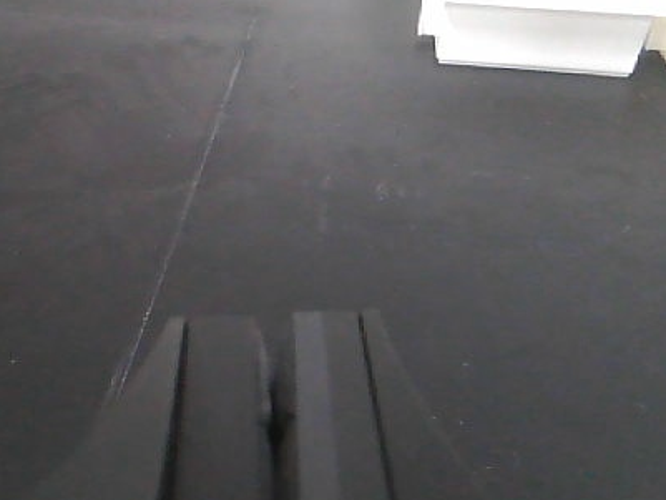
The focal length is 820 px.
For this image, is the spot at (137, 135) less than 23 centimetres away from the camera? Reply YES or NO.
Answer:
NO
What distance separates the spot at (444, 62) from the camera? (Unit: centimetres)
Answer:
About 56.9 centimetres from the camera.
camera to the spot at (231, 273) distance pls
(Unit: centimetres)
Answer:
37.2 centimetres, roughly.
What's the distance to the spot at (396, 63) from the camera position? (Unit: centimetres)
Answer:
Roughly 56.6 centimetres.
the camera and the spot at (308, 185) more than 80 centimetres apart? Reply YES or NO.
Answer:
NO
